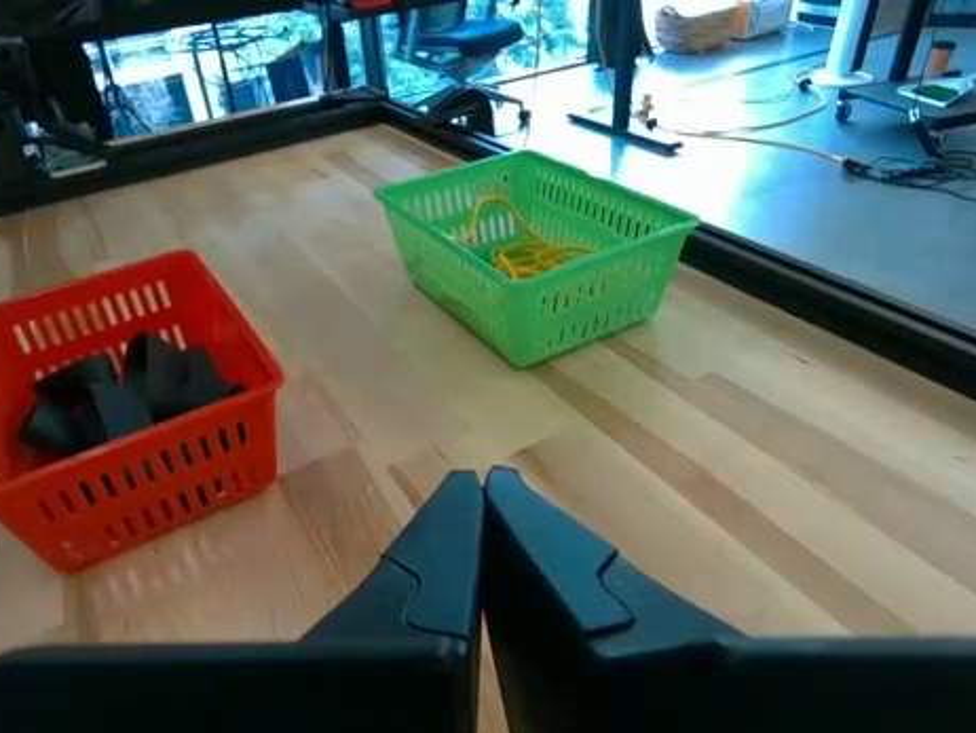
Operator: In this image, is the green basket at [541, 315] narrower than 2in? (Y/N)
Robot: N.
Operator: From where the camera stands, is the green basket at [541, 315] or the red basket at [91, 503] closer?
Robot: The red basket.
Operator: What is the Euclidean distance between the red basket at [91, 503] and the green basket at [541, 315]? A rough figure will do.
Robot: 8in.
